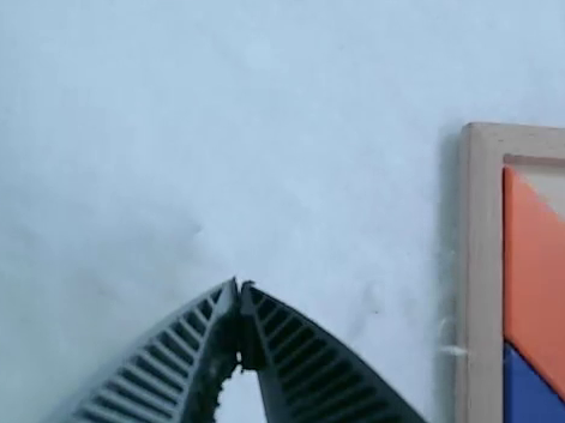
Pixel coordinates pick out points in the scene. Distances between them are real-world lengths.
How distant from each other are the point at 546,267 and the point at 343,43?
89 mm

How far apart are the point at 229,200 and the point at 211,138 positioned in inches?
0.80

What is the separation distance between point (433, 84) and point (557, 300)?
0.237 feet

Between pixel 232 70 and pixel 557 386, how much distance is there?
5.07 inches

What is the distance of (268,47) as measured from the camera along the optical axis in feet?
0.56

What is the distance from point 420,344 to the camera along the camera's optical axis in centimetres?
15.4

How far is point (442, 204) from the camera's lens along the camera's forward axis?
16.2 cm

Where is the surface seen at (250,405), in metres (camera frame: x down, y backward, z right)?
(0.053, -0.149, -0.009)

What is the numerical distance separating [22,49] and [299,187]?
9.7 cm

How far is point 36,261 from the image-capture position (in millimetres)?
155

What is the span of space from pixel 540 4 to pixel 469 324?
0.10 metres

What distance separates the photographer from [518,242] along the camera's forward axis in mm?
154

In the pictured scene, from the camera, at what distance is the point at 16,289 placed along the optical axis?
153 millimetres

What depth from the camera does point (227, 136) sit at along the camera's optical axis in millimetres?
164

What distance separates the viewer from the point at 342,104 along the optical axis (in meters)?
0.17

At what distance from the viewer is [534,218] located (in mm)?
156

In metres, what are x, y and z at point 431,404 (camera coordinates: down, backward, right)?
(0.053, -0.151, 0.041)

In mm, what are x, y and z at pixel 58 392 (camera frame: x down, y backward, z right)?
(49, -148, -61)
